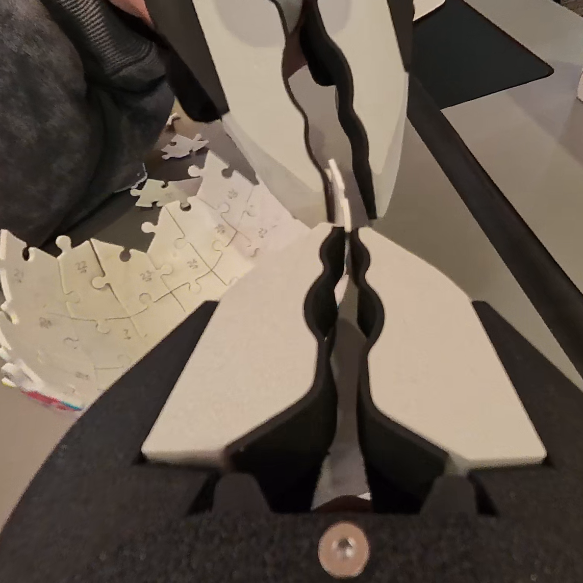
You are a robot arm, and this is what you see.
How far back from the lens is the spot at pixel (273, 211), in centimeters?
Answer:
20.9 centimeters
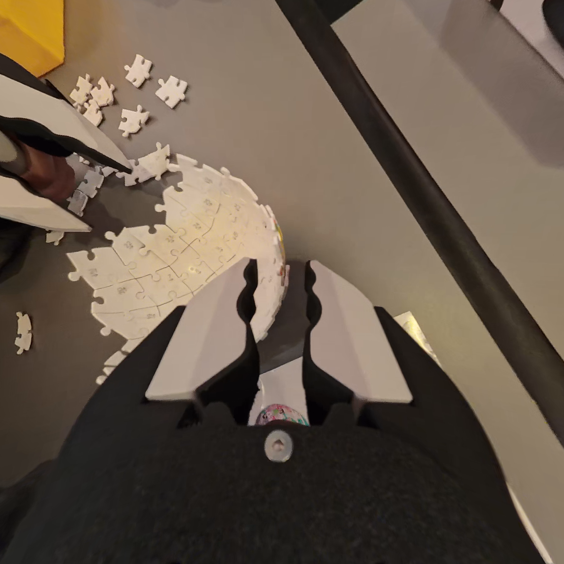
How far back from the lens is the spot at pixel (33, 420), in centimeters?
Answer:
25.4 centimeters
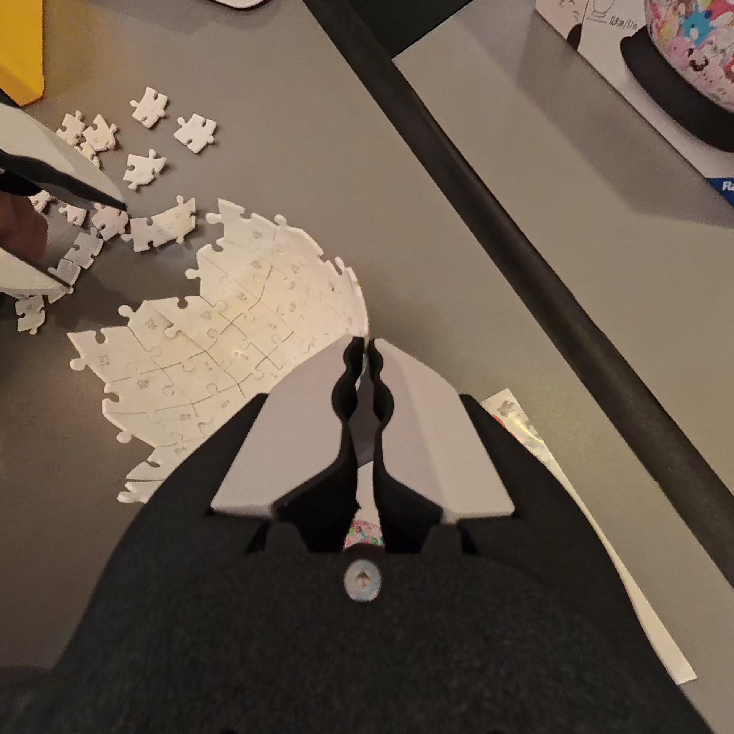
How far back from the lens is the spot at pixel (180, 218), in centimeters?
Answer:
23.4 centimeters
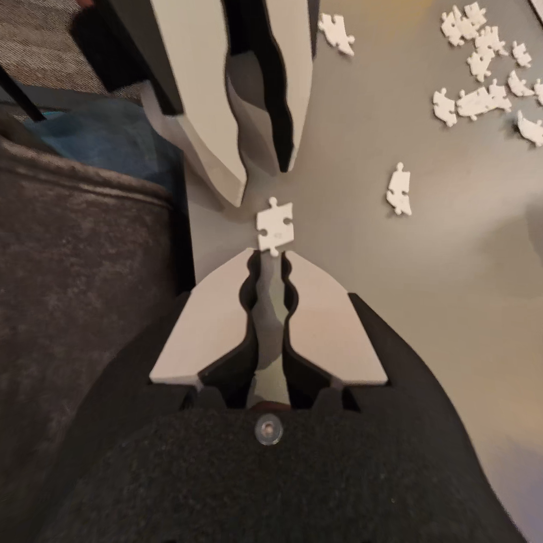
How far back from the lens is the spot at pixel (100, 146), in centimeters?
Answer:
17.8 centimeters
